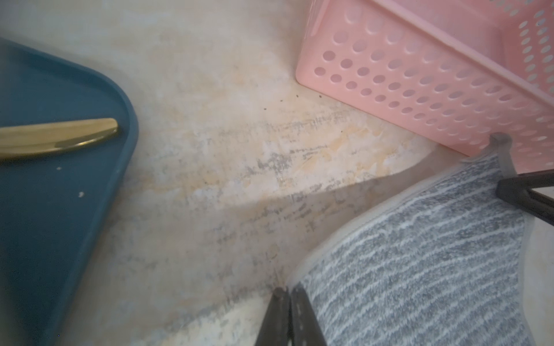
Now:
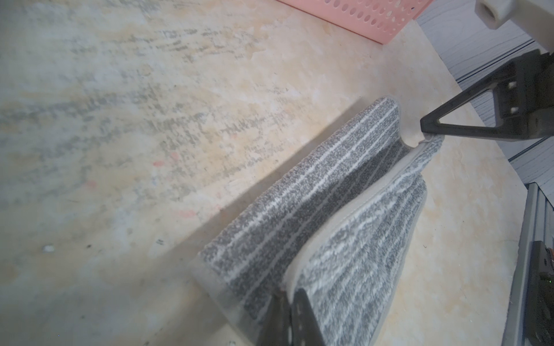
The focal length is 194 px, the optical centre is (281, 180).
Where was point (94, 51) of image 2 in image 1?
[230, 245]
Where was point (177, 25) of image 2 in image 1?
[301, 188]
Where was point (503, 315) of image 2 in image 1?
out of view
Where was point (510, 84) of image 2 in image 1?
moved
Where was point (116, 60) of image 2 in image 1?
[246, 251]
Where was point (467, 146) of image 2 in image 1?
out of view
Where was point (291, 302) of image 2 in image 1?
moved
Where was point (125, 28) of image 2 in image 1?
[256, 207]
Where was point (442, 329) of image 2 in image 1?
out of view
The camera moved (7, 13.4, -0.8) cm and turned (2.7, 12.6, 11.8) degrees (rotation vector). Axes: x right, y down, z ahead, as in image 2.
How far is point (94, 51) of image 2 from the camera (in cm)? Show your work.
Match in image 1: (230, 245)
Lens distortion: small, but non-square pixels can throw off triangulation
Estimated depth ≈ 12.6 cm
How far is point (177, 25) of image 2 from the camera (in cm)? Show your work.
Match in image 1: (301, 188)
Lens distortion: small, but non-square pixels can throw off triangulation
Estimated depth ≈ 16.0 cm
